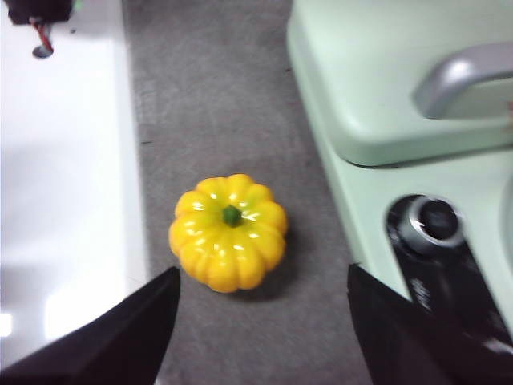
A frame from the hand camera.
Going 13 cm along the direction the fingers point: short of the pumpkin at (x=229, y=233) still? nope
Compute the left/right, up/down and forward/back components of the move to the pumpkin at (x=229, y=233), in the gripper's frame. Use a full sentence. The TCP reaches the pumpkin at (x=229, y=233) after a tool-frame translation of 0.022 m to the left, 0.038 m down and 0.105 m forward.
